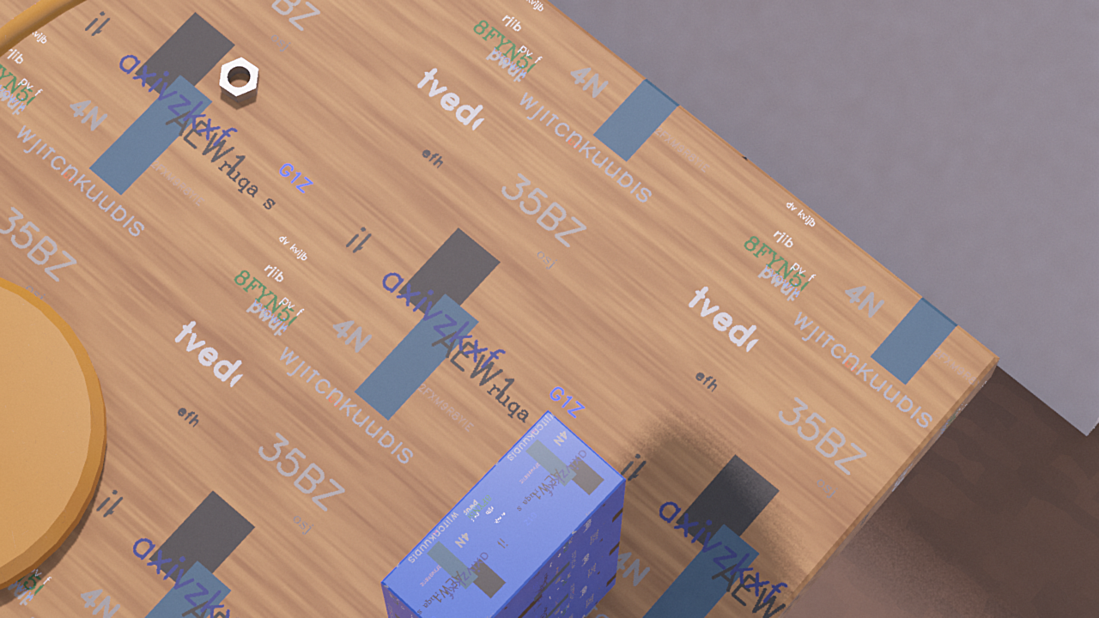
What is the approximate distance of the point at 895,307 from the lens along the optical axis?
1.29 m

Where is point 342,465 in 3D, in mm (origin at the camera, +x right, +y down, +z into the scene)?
(-89, 67, 1263)

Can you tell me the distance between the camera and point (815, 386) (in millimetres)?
1275

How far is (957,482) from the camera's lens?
7.121 ft

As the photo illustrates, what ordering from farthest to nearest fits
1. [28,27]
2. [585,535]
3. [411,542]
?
[411,542], [585,535], [28,27]

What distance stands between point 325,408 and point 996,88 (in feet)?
2.28

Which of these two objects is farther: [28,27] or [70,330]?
[70,330]

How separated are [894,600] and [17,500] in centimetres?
102.8

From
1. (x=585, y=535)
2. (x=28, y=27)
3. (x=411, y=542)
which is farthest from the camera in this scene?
(x=411, y=542)

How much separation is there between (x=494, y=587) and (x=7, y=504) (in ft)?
0.87

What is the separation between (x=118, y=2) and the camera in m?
1.33

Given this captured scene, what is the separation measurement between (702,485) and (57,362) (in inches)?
11.05

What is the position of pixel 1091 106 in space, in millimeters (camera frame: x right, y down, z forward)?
(323, -121, 1755)

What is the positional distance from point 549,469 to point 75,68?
35.7cm

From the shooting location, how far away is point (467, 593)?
3.521 ft

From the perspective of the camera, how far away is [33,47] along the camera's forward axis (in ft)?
4.35

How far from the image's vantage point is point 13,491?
1.24 m

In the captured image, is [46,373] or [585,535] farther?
[46,373]

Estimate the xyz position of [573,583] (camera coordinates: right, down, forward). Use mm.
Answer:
(9, 108, 1157)

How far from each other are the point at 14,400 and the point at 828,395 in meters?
0.35

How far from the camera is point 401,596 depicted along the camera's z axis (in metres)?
1.07

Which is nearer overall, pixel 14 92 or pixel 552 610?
pixel 552 610

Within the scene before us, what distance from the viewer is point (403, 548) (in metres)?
1.25
